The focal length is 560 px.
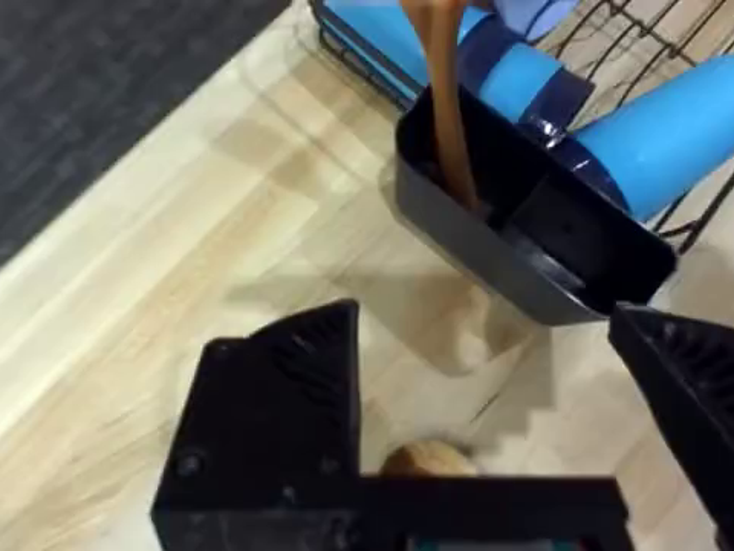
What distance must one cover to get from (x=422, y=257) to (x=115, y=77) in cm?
118.0

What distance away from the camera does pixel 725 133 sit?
0.326 metres

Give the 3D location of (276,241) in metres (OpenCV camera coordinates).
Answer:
(-0.067, -0.025, 0.407)

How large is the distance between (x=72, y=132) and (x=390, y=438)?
121.3 centimetres

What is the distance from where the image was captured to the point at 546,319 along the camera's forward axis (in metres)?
0.349

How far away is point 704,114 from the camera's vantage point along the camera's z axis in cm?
32.3

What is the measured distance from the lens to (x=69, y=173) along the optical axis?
4.137 ft

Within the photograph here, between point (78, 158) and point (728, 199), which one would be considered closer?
point (728, 199)

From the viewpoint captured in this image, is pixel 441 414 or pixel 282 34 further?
pixel 282 34

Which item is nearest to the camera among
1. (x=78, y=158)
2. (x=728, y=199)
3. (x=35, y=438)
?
(x=35, y=438)

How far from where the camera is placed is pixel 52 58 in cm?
130.6

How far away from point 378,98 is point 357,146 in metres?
0.043

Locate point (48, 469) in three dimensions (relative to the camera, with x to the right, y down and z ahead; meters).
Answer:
(-0.215, 0.131, 0.372)

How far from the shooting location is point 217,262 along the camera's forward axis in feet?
1.323

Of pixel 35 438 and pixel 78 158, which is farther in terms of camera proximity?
pixel 78 158

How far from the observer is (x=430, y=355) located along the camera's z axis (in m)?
0.393

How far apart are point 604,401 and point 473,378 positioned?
0.303 feet

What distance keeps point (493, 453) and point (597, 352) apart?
103 millimetres

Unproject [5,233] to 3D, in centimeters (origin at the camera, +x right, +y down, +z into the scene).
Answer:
(-81.2, -9.4, 124.3)

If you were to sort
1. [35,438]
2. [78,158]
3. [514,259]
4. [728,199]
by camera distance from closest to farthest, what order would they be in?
[514,259]
[35,438]
[728,199]
[78,158]

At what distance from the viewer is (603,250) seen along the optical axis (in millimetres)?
331

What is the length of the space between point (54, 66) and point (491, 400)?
1357 millimetres

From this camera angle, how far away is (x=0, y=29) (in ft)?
4.323
